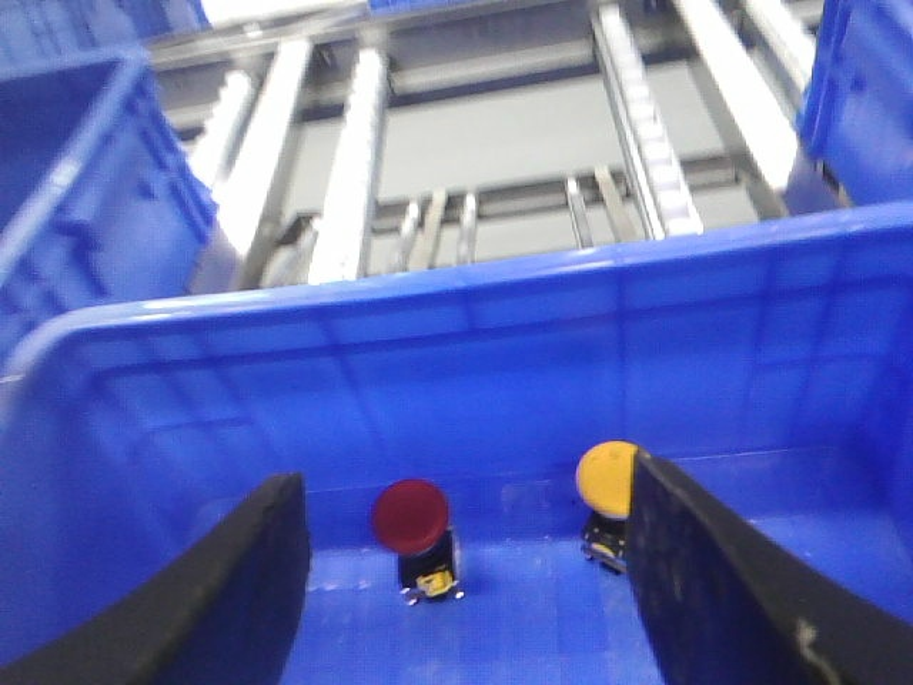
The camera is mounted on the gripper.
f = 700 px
Horizontally in the camera view, the space between the red button near (410,514) and the yellow button near (607,467) lies on which side of the yellow button near (607,467), right or left?
left
Shove the red button near (410,514) toward the yellow button near (607,467): does it go right or left in this picture?
right
